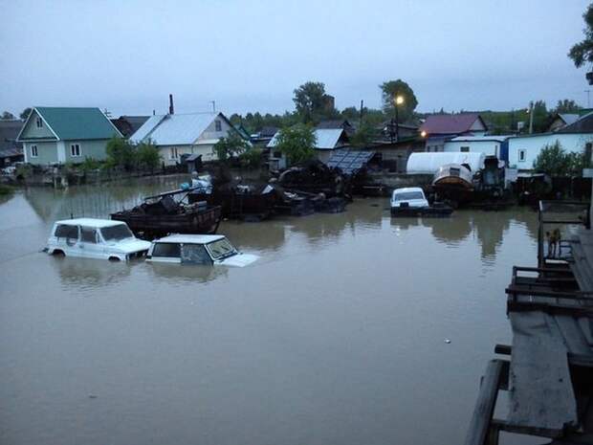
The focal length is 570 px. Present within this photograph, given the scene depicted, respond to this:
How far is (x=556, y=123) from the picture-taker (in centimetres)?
4522

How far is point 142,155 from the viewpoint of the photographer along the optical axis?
142ft

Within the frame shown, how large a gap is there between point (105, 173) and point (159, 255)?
27325mm

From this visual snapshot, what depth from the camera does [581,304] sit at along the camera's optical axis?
521cm

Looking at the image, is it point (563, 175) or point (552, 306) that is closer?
point (552, 306)

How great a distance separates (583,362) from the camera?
4004mm

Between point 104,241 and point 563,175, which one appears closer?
point 104,241

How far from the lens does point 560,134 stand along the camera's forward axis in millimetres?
32344

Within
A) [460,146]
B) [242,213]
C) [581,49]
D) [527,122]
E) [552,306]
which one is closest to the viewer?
[552,306]

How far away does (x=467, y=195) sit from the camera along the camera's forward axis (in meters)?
26.8

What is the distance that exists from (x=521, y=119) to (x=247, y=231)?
54405 mm

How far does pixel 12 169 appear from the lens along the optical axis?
46.3 m

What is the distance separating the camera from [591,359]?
402cm

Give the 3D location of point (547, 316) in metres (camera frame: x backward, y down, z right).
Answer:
(-4.85, 0.80, 2.14)

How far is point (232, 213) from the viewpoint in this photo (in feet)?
81.7

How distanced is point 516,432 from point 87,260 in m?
16.2

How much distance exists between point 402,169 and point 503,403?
31.2 metres

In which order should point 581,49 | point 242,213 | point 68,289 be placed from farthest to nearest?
point 581,49 → point 242,213 → point 68,289

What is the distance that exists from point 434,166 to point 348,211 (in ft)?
27.2

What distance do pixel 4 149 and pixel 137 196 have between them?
32496mm

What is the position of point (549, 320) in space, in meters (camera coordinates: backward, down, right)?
(-4.77, 0.82, 2.12)

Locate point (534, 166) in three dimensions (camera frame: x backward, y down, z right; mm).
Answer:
(-29750, -2903, 12436)

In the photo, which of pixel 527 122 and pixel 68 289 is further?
pixel 527 122
